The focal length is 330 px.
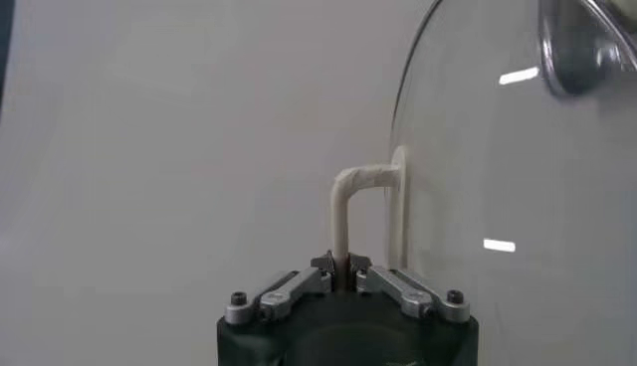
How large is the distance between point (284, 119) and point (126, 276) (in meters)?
0.434

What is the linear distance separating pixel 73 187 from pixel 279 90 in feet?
1.576

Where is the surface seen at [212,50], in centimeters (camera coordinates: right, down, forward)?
(-21.2, -26.4, 64.3)

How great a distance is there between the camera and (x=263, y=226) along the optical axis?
60.9 cm

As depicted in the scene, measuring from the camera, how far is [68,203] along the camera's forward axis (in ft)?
2.227

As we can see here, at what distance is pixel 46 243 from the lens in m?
0.684

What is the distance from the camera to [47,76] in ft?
2.319

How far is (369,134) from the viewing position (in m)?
0.585

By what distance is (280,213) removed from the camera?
60.5 centimetres

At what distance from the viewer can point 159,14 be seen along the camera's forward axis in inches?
25.95

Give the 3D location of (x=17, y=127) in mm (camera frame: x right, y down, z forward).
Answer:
(-668, -125, 716)

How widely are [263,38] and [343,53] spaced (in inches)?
6.35

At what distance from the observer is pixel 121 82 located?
667 mm

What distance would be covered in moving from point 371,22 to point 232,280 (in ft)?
1.788

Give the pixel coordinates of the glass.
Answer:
(497, 200)
